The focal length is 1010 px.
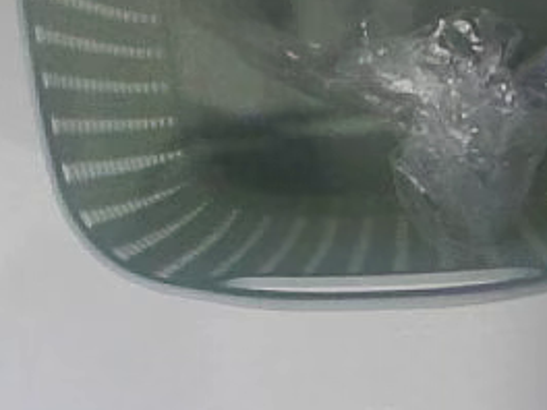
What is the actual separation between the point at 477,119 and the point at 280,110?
2.95 inches

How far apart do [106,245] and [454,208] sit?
0.086 metres

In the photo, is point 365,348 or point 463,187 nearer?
point 463,187

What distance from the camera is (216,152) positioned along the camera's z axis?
321 mm

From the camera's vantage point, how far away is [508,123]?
0.262 metres

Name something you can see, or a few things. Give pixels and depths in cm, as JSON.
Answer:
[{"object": "plastic sheet", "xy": [452, 98], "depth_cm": 26.2}, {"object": "basket", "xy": [92, 119], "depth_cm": 26.4}]

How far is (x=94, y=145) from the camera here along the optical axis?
0.856 feet

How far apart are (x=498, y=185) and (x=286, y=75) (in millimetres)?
83

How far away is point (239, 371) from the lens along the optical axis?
32.4cm

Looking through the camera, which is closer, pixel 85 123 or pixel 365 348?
pixel 85 123

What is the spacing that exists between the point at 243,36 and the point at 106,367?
0.380ft

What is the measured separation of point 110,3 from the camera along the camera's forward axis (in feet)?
0.951

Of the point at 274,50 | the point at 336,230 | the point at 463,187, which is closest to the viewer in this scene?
the point at 463,187

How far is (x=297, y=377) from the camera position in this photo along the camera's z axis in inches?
12.66

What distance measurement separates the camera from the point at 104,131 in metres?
0.271

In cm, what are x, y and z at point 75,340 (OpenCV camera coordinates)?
(-6.6, 4.5, 33.3)

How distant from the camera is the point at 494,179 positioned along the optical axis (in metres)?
0.262

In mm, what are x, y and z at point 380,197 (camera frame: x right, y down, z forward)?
(31, -2, 312)
